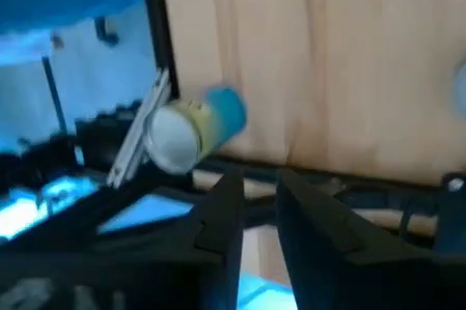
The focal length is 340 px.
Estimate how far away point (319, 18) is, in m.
0.311
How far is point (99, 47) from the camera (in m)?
1.421
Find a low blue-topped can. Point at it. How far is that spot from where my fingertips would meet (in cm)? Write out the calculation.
Where the fingertips would meet: pixel (264, 178), depth: about 10.9 cm
Low blue-topped can: pixel (192, 124), depth: about 31.1 cm
Ahead = object depth - fingertip depth = 31.1 - 10.9 = 20.2 cm
Right of the fingertips: about -4.6 cm
Down from the fingertips: about -1.5 cm
Straight-line distance = sqrt(ahead^2 + right^2 + down^2) = sqrt(20.2^2 + (-4.6)^2 + (-1.5)^2) = 20.8 cm
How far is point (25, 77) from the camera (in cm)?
167.6
